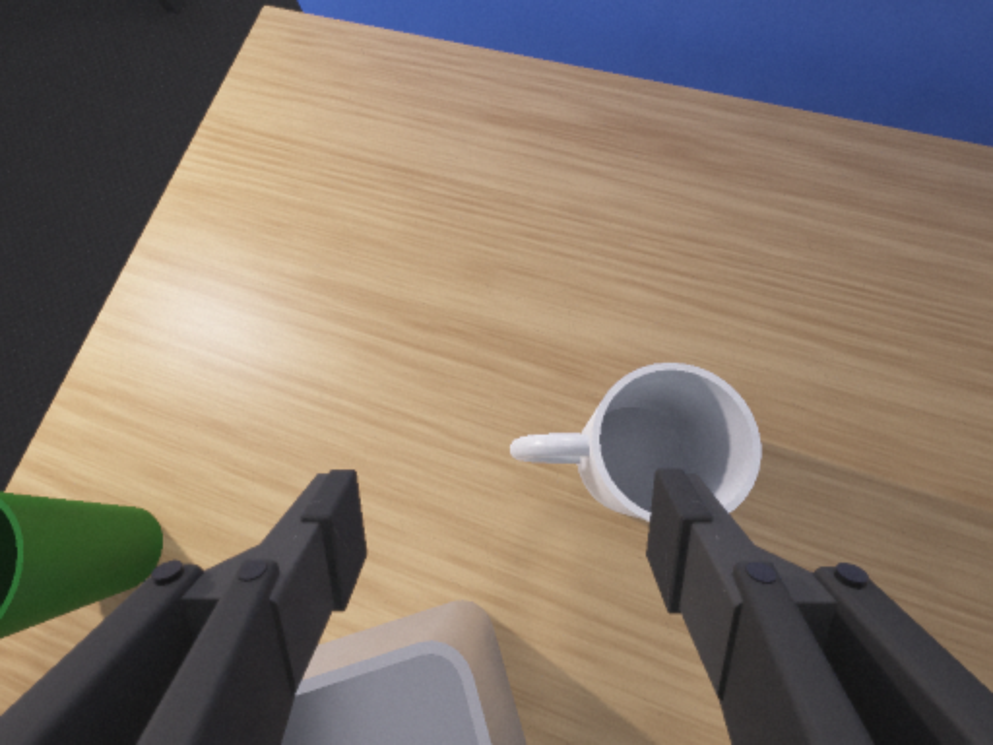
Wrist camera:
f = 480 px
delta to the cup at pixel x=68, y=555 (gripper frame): left 212 mm / down 90 mm / forward 83 mm
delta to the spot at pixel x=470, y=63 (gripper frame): left 30 mm / up 169 mm / forward 326 mm
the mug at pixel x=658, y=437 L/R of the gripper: right
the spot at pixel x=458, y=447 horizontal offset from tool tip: left 30 mm
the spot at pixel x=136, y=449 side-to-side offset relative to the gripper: left 245 mm
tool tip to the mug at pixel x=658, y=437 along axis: 156 mm
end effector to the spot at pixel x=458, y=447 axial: 163 mm
